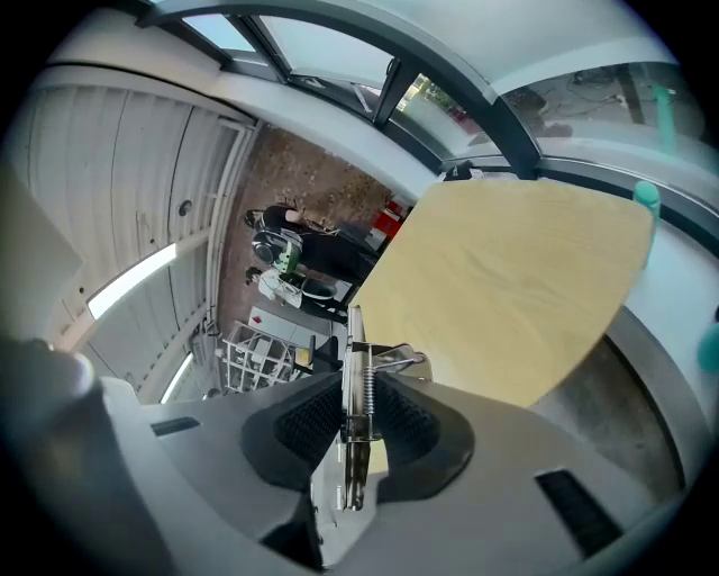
Compare the depth of the table located at (518, 280) and the spot at pixel (362, 208). Which is farther? The spot at pixel (362, 208).
Could you tell me how far apart the spot at pixel (419, 267) and the spot at pixel (228, 214) really are? A rough figure will do. 318cm.
